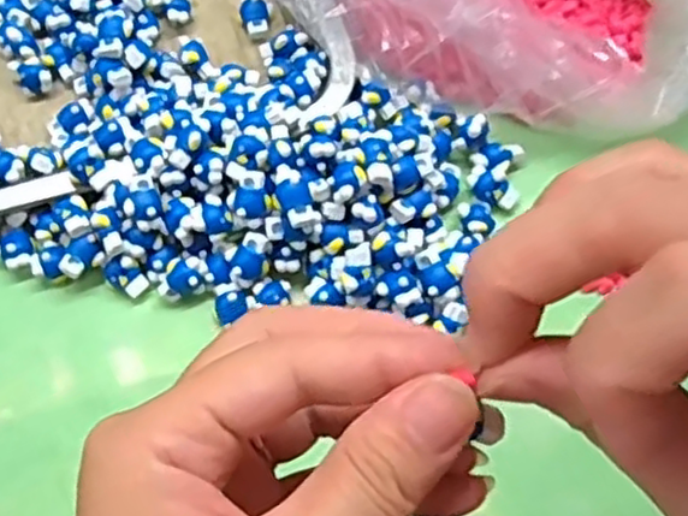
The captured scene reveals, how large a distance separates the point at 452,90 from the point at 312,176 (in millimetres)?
85

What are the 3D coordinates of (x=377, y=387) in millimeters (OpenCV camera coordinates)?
(6, 28, 176)

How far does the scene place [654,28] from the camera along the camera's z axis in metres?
0.373

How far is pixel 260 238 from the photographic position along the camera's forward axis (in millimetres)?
316

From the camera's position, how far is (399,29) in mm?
342

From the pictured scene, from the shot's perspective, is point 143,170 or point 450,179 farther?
point 450,179

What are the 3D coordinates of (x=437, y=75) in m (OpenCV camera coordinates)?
(0.039, -0.082, 0.363)

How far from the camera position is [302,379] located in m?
0.173

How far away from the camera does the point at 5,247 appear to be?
0.314m

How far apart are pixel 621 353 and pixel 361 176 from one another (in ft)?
0.612

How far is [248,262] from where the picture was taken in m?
0.315

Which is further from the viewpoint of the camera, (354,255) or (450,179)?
(450,179)

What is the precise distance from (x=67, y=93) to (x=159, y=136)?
0.065 m

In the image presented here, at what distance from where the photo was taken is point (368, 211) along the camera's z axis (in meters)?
0.319

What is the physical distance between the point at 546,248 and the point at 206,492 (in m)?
0.083

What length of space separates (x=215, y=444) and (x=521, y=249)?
73mm

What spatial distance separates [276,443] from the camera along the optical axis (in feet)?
0.666

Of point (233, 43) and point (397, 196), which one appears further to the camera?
point (233, 43)

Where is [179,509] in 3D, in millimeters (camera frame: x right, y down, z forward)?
(-33, 50, 158)

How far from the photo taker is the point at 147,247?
31.6 cm
